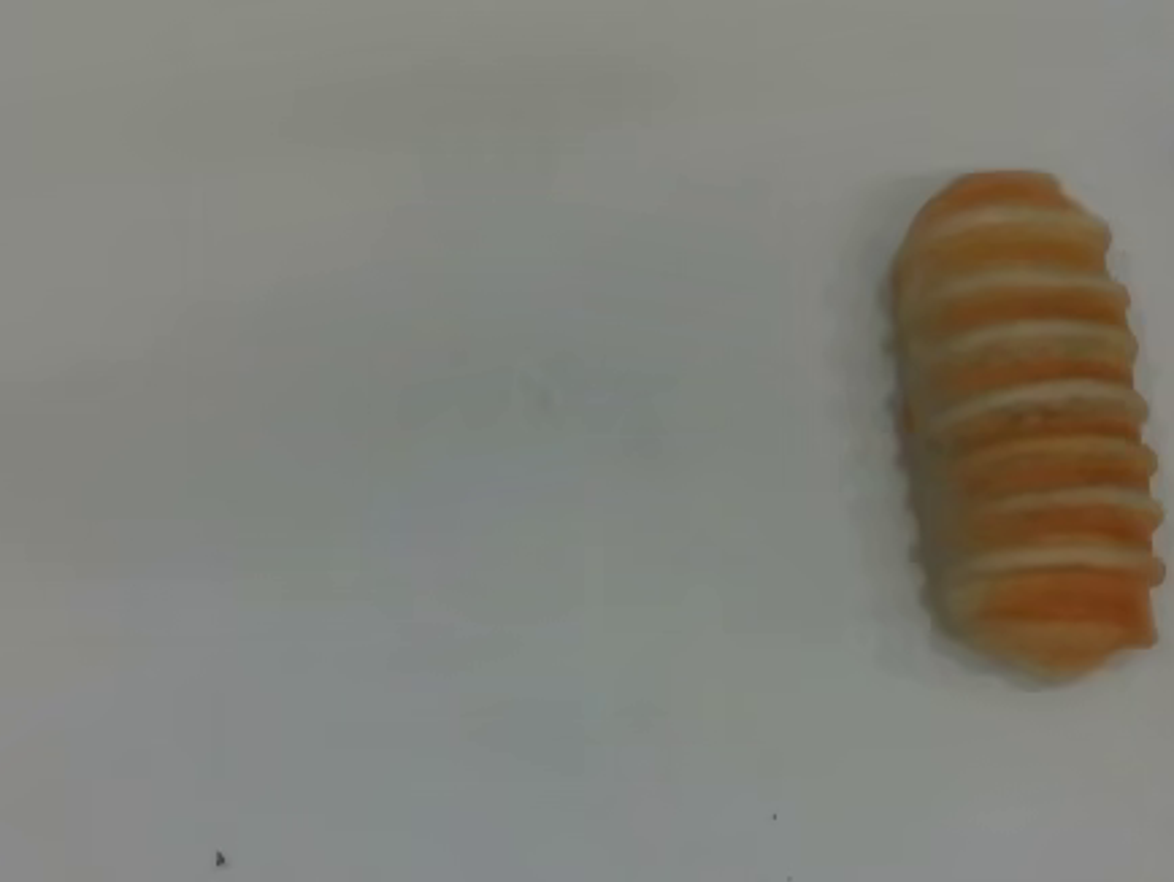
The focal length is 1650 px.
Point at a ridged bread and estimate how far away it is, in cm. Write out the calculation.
Location: (1023, 418)
Edge pixels: (983, 171), (1065, 678)
Apparent span = √((1065 - 983)² + (678 - 171)²) = 514 px
True span ≈ 15.2 cm
Distance = focal length × true span / apparent span = 1650 × 15.2 / 514 = 48.8 cm
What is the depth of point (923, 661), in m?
0.47
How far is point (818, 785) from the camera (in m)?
0.47
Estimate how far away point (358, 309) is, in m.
0.50
